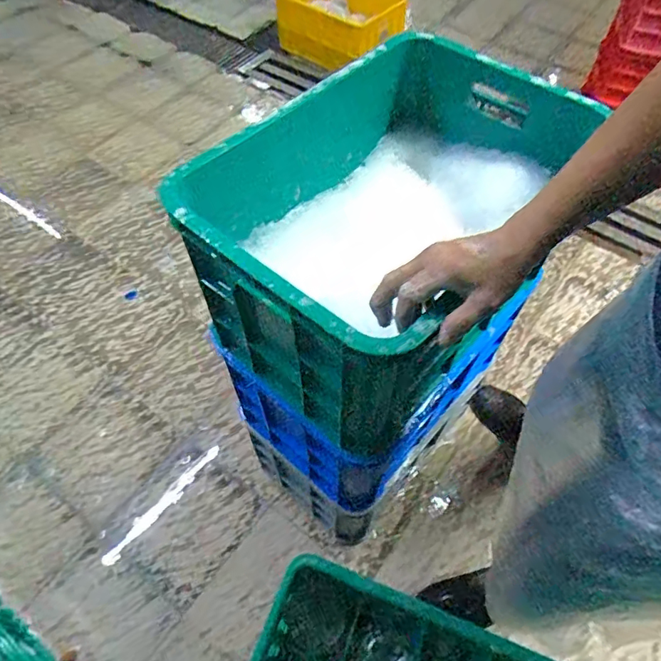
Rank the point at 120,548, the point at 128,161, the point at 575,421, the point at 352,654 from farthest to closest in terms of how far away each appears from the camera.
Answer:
1. the point at 128,161
2. the point at 120,548
3. the point at 575,421
4. the point at 352,654

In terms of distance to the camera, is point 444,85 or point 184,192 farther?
point 444,85

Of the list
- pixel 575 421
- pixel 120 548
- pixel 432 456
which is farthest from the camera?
pixel 432 456

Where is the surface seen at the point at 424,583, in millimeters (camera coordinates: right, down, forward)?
(216, 582, 1164)

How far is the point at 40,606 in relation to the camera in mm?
1115

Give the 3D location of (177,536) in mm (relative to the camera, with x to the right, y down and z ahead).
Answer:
(-367, 495, 1213)

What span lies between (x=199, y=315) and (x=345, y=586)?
118.0cm

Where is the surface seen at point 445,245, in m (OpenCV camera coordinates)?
(0.110, -0.081, 0.482)

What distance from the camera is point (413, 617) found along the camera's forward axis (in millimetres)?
550

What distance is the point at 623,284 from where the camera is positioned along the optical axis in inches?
68.50

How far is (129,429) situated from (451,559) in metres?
0.896

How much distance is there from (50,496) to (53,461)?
0.096 metres

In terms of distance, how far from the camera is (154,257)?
175.1 centimetres

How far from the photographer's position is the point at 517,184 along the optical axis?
2.693ft

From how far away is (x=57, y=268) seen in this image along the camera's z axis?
5.550ft

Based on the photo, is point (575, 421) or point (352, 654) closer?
point (352, 654)

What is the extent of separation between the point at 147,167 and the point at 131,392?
110.8 cm

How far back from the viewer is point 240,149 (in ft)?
2.155

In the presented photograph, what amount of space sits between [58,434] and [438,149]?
1.201 m

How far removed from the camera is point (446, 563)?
3.911 feet

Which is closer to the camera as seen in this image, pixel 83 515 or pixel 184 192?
pixel 184 192

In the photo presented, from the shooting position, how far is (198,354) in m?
1.522

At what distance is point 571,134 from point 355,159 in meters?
0.348
